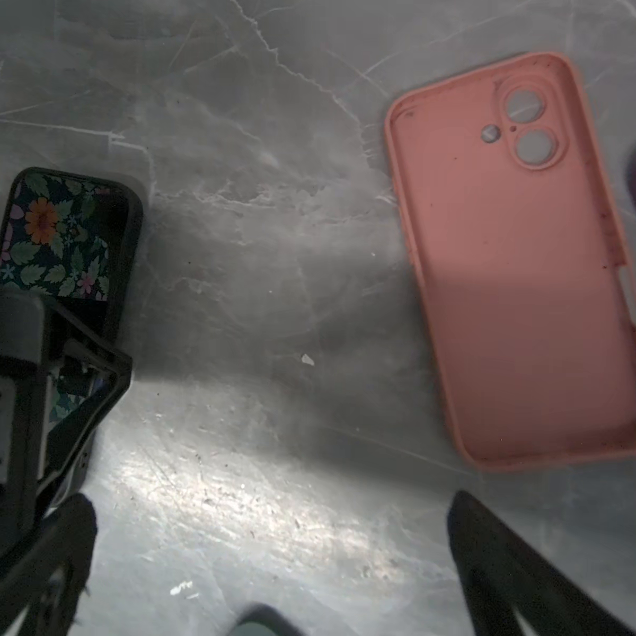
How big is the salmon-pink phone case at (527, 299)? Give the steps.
Real size ≈ 15.4 cm
Opposite edges: (470, 72), (569, 462)
Size in pixels = √((569 - 470)² + (462 - 72)²) = 402 px
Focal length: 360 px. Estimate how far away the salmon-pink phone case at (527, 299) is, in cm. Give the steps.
Distance = focal length · real size / size in pixels = 360 · 15.4 / 402 = 13.8 cm
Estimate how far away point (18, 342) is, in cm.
9.7
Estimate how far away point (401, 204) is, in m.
0.15
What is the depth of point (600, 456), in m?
0.13
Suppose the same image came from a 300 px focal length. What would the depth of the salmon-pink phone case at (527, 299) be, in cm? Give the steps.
Distance = focal length · real size / size in pixels = 300 · 15.4 / 402 = 11.5 cm
